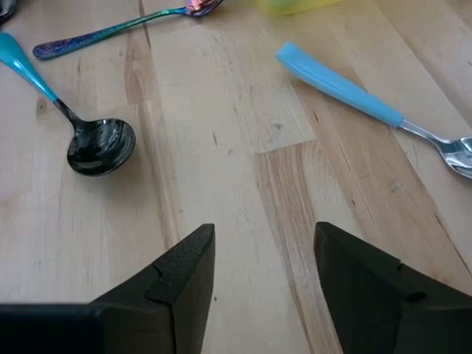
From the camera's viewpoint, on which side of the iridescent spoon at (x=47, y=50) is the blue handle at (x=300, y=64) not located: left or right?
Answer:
Left.
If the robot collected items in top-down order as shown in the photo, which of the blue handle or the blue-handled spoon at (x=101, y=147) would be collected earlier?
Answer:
The blue handle.
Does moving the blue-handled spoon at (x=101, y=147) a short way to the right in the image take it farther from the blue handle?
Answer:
No.
